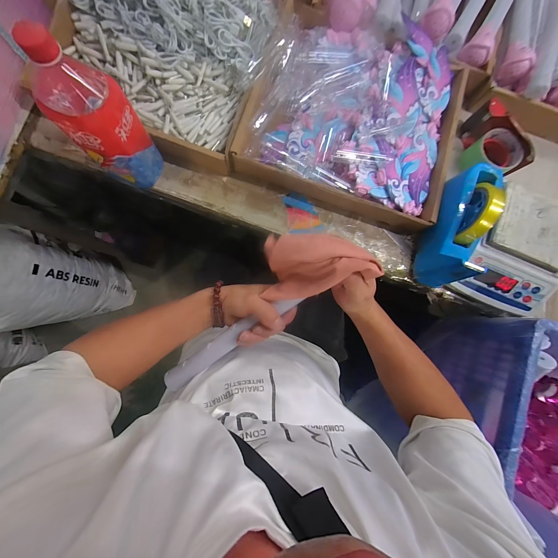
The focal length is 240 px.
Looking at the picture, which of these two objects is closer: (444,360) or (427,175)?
(427,175)

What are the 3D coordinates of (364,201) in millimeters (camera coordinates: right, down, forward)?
(152, -138, 427)

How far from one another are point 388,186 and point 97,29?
57.7 centimetres

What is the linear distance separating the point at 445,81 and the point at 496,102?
0.337ft

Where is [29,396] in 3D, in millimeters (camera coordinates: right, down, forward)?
(-220, 104, 212)

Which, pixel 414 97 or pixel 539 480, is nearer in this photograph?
pixel 414 97

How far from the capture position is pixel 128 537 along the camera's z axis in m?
0.138

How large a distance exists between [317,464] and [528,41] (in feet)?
2.735

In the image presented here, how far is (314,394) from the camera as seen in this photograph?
1.057 ft

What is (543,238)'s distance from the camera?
0.417 meters

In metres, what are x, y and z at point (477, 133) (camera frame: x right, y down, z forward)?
(0.406, -0.298, 0.492)

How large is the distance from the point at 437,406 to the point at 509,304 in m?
0.305

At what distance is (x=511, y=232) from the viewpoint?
416mm

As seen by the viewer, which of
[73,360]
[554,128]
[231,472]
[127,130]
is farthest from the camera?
[554,128]

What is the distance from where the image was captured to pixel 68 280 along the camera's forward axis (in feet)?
2.505

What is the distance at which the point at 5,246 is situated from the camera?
0.575m

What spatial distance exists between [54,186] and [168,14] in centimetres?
48.0

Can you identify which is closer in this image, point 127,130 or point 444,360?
point 127,130

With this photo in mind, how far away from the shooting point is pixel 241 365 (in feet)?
1.113

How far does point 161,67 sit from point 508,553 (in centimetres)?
73.1

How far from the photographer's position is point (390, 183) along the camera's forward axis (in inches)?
17.01

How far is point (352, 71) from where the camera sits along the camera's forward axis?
439mm

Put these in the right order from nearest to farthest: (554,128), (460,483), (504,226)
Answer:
(460,483)
(504,226)
(554,128)
